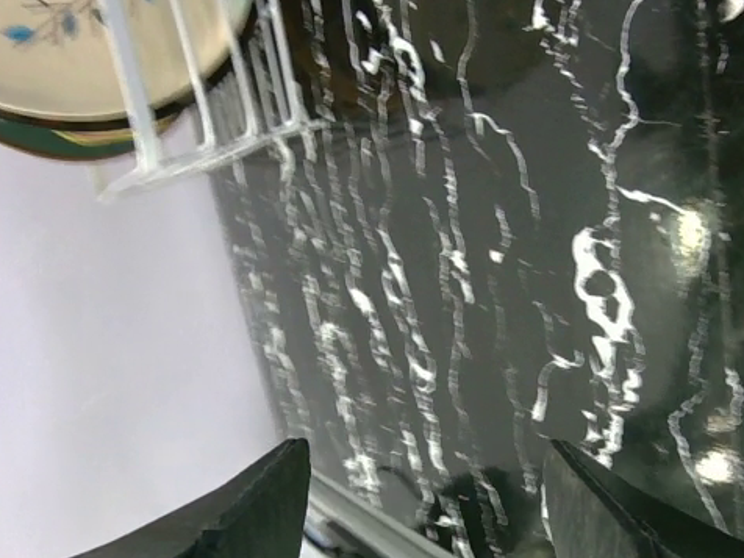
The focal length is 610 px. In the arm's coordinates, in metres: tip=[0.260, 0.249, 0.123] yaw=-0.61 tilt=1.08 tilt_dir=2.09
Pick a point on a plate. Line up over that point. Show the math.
Plate: at (25, 53)
Where the gripper would land: (716, 348)
Offset right in the image ≈ -0.299 m
Offset up in the image ≈ 0.087 m
Image right, in the arm's axes = (cos(yaw), sin(yaw)) = (cos(-0.61), sin(-0.61)) = (0.820, -0.573)
Image up, in the arm's axes = (-sin(yaw), cos(yaw)) = (0.573, 0.820)
Move = offset right × image right + offset up × image up = -0.299 × (0.820, -0.573) + 0.087 × (0.573, 0.820) = (-0.195, 0.243) m
New position = tip + move = (0.260, 0.249) + (-0.195, 0.243) = (0.065, 0.492) m
Distance to move = √((-0.195)² + 0.243²) = 0.312 m
Lined up to begin with (within 0.02 m)? 0.312 ≥ 0.02, so no
